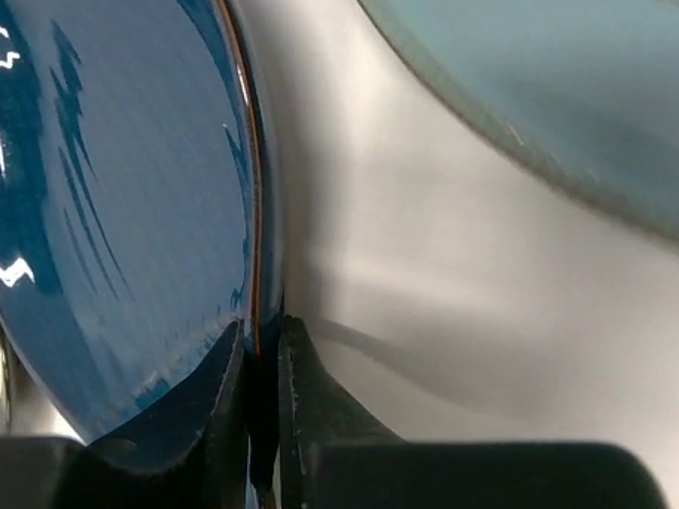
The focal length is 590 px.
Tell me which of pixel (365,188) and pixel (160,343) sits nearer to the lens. pixel (365,188)
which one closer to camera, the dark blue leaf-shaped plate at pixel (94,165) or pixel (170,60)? pixel (170,60)
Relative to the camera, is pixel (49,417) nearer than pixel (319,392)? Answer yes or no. no
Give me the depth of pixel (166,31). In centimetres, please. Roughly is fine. 16
